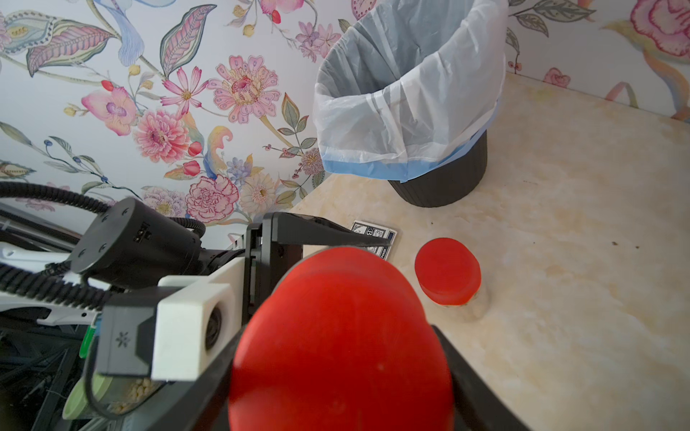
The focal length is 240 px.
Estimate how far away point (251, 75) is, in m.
0.55
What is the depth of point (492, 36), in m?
0.24
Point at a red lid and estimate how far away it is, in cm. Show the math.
Location: (446, 265)
Endpoints: (425, 293), (468, 250)
Span in the image = sqrt((468 - 425)^2 + (293 - 250)^2) = 61 px
Real span ≈ 6.7 cm
Depth = focal length * real span / span in the image = 240 * 6.7 / 61 = 26.4 cm
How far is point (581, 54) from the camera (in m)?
0.38
